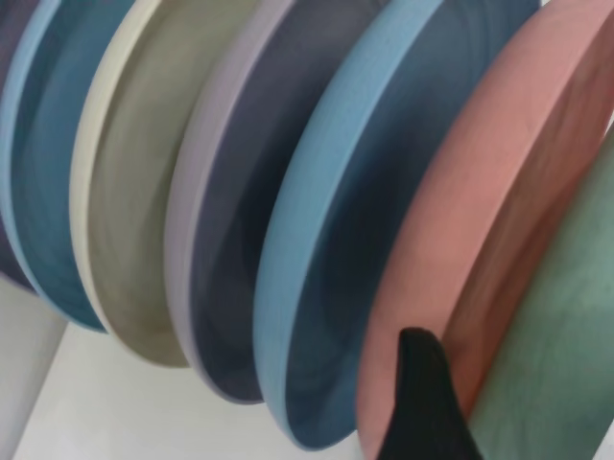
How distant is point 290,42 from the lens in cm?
20.4

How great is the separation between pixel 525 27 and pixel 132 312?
0.160m

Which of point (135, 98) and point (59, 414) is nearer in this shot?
point (135, 98)

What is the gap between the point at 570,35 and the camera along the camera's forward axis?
13.6 centimetres

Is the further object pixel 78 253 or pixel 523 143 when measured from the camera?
pixel 78 253

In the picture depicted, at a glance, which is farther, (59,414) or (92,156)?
(59,414)

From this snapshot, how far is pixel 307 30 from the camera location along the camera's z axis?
0.209 meters

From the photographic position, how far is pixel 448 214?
13.3 centimetres

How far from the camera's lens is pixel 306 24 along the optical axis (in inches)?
8.18

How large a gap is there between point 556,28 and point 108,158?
5.33 inches

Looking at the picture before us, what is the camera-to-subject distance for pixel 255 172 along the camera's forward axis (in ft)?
0.702

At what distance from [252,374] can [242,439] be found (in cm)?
13.1

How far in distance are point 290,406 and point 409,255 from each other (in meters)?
0.088

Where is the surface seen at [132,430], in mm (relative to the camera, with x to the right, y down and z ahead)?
(-112, 121, 369)

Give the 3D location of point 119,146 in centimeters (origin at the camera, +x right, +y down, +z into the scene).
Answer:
(-6.4, -3.0, 19.4)

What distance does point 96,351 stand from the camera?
0.387m

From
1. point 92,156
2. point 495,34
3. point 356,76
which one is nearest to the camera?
point 356,76

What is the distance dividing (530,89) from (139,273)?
0.151m

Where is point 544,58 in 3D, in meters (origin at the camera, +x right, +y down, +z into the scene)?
(0.052, -0.041, 0.135)

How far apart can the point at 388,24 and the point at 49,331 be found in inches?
13.09

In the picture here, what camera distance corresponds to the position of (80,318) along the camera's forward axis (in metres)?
0.229

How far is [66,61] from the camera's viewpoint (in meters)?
0.205

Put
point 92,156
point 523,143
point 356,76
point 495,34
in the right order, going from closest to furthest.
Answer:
point 523,143, point 356,76, point 92,156, point 495,34
